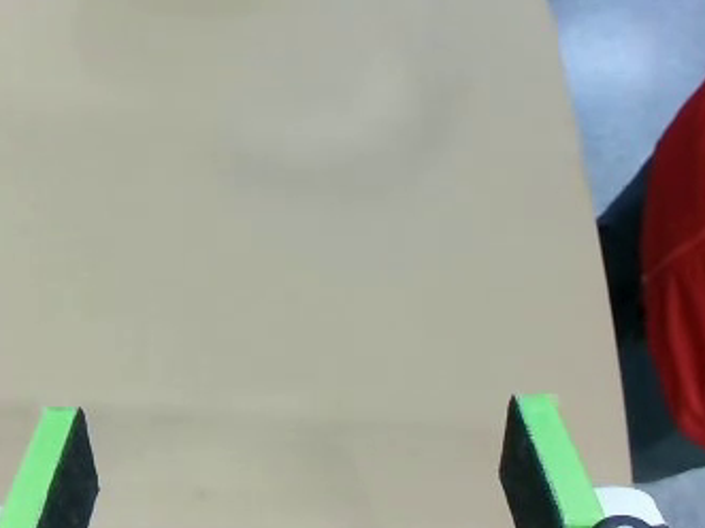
| nearer to lens (the spot at 60,345 / the spot at 280,69) | The spot at 60,345. |
| nearer to lens (the spot at 448,303 / the spot at 635,122) | The spot at 448,303. |
| lens-to-spot at 58,122 distance | 48.1 cm. |
| estimated depth of the spot at 26,7 | 51.1 cm. |
| straight-line distance the spot at 58,122 to the spot at 280,69 | 15.7 cm. |
| camera depth of the spot at 552,173 | 52.9 cm. |
| 3D dist the spot at 60,345 to the spot at 26,7 | 26.0 cm. |
| spatial distance the spot at 635,122 to the spot at 448,303 | 141.3 cm. |
